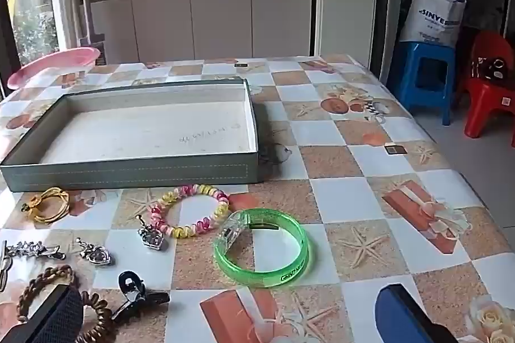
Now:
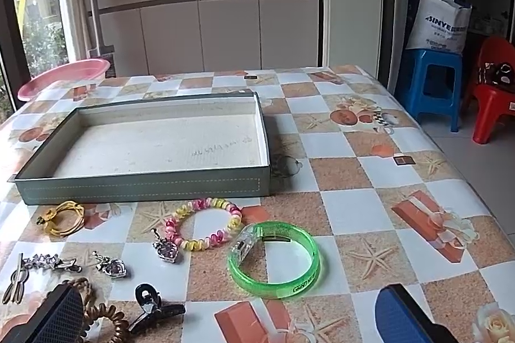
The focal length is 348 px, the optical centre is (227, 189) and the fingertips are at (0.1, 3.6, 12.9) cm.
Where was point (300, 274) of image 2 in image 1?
[288, 262]
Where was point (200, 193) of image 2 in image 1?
[187, 179]
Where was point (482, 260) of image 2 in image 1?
[475, 252]
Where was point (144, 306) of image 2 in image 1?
[127, 294]
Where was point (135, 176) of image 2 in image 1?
[122, 162]
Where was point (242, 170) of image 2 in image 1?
[230, 156]
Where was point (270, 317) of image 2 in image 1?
[257, 307]
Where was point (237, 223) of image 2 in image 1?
[224, 210]
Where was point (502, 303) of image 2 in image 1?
[495, 296]
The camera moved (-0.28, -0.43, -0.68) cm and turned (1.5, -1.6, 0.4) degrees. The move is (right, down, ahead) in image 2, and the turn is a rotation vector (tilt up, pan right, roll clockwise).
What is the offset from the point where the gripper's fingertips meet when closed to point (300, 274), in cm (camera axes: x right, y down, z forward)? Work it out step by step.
Same point in image 1: (288, 262)
Lens distortion: small
With the camera's turn undone = (288, 262) rotated by (-1.5, 1.6, -0.4) degrees = (299, 272)
Shift in y = 272 - 274 = -2 px, too small to triangulate
Depth: about 27.1 cm
Right of the camera: about 5.9 cm
Down from the camera: about 6.8 cm
Offset = (right, down, depth) - fingertips = (5.9, 6.8, 27.1) - (0.1, 3.6, 12.9) = (5.8, 3.2, 14.2) cm
Would the fingertips close on that exact spot? no
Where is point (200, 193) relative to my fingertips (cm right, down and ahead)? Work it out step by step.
Same point in image 1: (187, 179)
Lens distortion: small
With the camera's turn undone = (187, 179) rotated by (-1.5, 1.6, -0.4) degrees = (197, 188)
Shift in y = 188 - 193 = -5 px, too small to triangulate
Depth: about 35.3 cm
Right of the camera = (x - centre x) * depth / focal length = (200 - 227) * 35.3 / 348 = -2.7 cm
Down from the camera = (y - centre y) * depth / focal length = (193 - 189) * 35.3 / 348 = 0.4 cm
Offset = (right, down, depth) - fingertips = (-2.7, 0.4, 35.3) - (0.1, 3.6, 12.9) = (-2.8, -3.2, 22.4) cm
Would the fingertips close on that exact spot? no
